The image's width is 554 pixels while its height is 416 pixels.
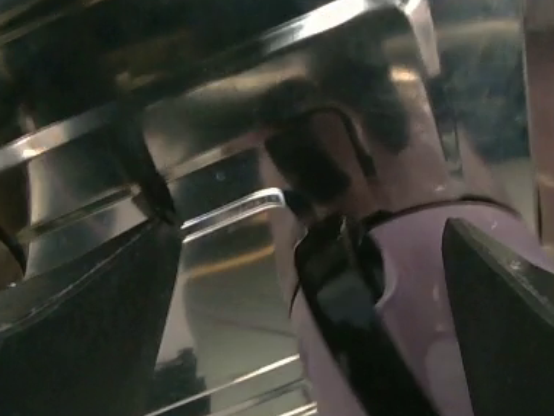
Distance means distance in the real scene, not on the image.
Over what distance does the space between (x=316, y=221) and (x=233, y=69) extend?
0.06 metres

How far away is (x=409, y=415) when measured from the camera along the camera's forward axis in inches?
4.84

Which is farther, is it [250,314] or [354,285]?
[250,314]

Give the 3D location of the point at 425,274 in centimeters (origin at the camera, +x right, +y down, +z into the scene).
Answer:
(3.7, 1.6, 14.1)

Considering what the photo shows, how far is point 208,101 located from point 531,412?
3.46 inches

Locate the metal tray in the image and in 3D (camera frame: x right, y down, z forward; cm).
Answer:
(547,25), at (6.3, -4.2, 12.5)

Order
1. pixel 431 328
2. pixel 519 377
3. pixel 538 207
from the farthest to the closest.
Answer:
pixel 538 207, pixel 431 328, pixel 519 377

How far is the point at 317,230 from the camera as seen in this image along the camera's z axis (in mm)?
148

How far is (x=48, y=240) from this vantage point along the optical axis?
0.15m

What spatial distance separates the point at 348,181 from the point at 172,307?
6.9 centimetres

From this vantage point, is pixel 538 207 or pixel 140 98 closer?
pixel 140 98

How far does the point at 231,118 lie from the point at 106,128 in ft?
0.09

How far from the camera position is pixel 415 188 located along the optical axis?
0.16 m

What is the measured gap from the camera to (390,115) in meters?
0.14

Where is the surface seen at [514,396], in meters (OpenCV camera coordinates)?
(0.038, 0.030, 0.092)

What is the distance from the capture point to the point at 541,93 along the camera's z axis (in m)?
0.14

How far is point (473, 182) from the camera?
0.17 m

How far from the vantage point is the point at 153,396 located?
0.22 meters
